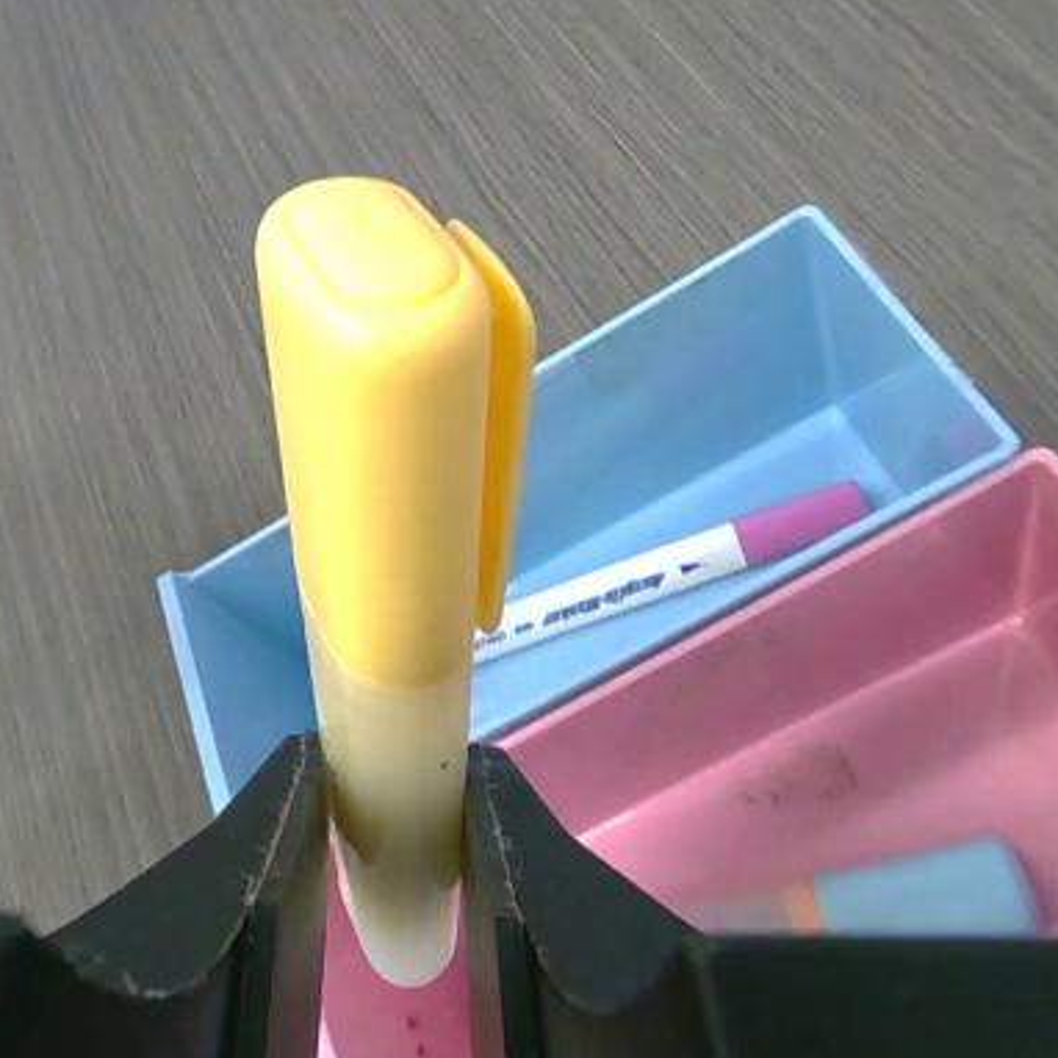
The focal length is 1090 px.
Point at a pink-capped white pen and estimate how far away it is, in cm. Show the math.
Pixel: (666, 563)
Edge pixels: (500, 629), (865, 500)
Apparent size = sqrt((865 - 500)^2 + (629 - 500)^2) = 387 px
Real size ≈ 9.6 cm
Distance = focal length * real size / apparent size = 1090 * 9.6 / 387 = 27.0 cm
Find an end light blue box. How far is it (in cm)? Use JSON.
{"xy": [832, 339], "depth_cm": 24.8}
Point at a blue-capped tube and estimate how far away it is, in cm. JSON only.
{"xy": [915, 884], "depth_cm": 21.8}
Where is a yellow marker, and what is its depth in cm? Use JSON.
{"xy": [375, 530], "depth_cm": 8.9}
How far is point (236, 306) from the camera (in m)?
0.385
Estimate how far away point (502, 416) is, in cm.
9.0
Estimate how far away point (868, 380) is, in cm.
24.4
